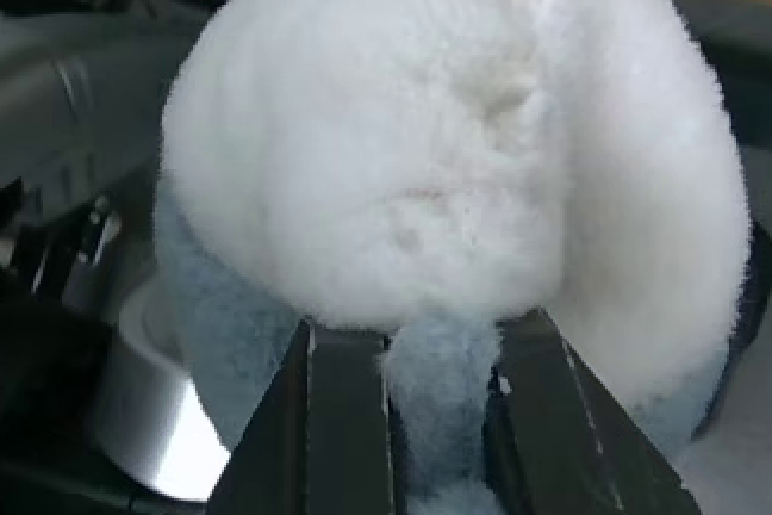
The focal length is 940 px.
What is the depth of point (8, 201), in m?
0.421
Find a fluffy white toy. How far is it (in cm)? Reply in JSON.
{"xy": [449, 108], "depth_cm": 8.7}
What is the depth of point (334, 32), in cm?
10.0
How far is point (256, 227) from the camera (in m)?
0.095
